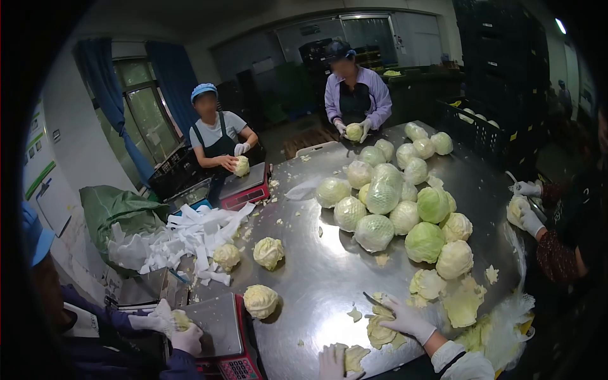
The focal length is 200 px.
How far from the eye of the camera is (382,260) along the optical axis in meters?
0.646

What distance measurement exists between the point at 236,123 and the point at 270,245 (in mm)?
1111

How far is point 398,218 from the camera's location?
2.125 ft

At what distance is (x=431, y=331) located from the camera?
0.341 metres

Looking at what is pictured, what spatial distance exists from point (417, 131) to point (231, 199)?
125.2cm

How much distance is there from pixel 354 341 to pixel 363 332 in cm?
4.1

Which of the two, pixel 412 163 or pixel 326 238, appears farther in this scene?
pixel 412 163

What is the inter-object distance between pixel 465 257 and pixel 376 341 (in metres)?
0.367

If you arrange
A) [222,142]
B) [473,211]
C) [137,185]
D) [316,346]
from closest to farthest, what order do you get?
1. [316,346]
2. [473,211]
3. [222,142]
4. [137,185]

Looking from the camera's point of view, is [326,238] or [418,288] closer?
[418,288]

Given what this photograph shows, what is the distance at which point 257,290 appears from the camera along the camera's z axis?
1.830 ft

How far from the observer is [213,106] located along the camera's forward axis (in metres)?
1.156

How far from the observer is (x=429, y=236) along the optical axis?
20.55 inches

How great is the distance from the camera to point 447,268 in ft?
1.561

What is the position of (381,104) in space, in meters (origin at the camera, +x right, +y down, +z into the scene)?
(0.430, -0.679, 1.307)

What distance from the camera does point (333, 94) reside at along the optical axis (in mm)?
1358

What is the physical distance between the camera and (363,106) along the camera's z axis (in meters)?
1.315

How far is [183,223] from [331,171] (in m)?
0.985

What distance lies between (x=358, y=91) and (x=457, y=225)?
1.149 meters

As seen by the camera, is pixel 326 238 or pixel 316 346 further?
pixel 326 238

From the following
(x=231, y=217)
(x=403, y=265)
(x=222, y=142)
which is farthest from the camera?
(x=222, y=142)

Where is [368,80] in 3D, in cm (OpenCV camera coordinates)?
(32.6, -84.3, 123.6)

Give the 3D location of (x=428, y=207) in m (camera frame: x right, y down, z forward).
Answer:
(0.329, 0.039, 0.549)
